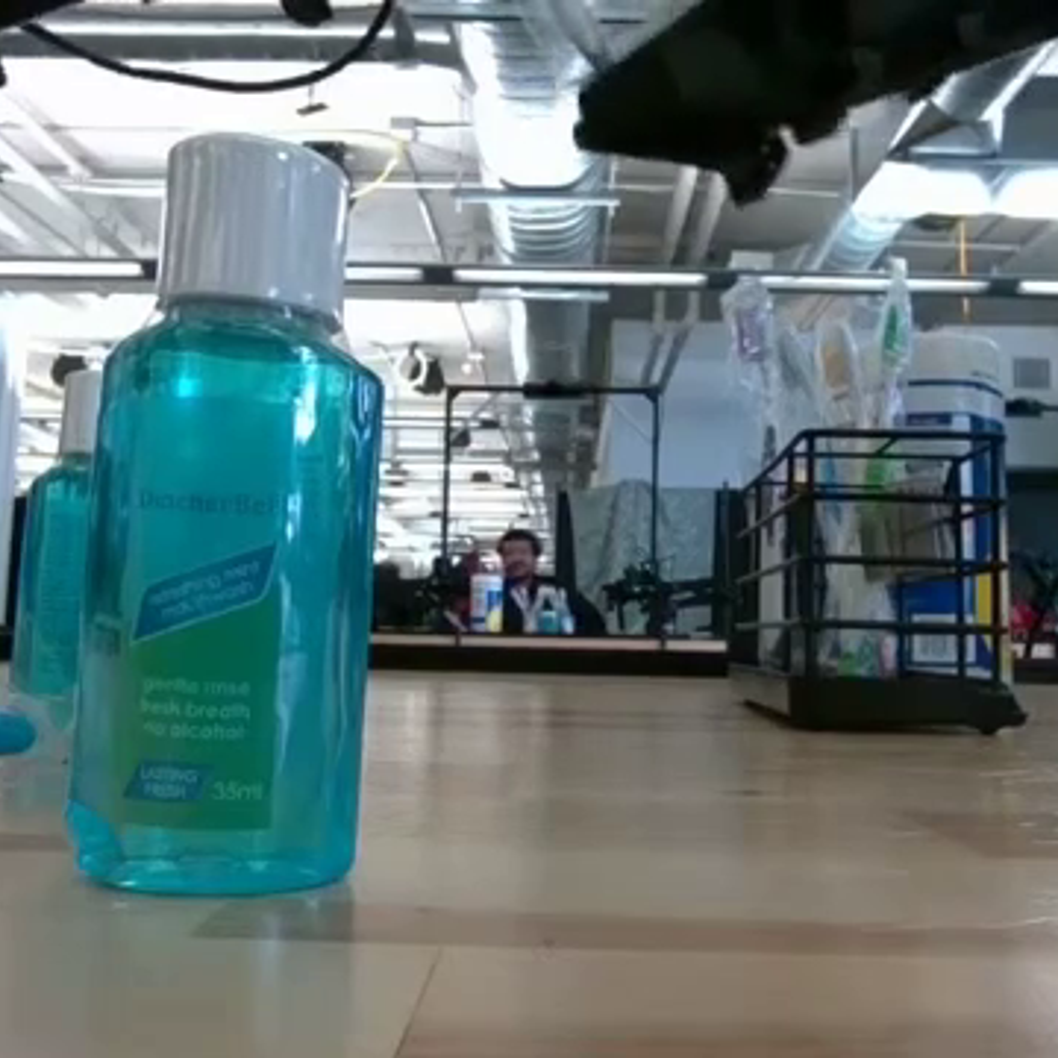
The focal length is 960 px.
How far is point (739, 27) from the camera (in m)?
0.338
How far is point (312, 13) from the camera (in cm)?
44.8
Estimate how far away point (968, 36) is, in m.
0.343
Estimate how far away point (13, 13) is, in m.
0.368
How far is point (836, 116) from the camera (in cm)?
36.9
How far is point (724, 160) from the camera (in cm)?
38.4
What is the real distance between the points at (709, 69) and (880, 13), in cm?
7.2
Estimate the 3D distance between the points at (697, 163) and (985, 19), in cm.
11.2
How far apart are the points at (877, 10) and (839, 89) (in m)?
0.081
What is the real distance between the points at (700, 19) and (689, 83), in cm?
2.2
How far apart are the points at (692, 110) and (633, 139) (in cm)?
3.9
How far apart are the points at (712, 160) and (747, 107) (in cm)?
4.8
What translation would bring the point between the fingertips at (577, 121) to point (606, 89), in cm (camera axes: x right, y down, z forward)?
1.0, -0.4, -1.7
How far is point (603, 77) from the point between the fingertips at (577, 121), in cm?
2.1
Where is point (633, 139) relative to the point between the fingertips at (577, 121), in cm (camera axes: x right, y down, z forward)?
2.2, 0.1, 1.3
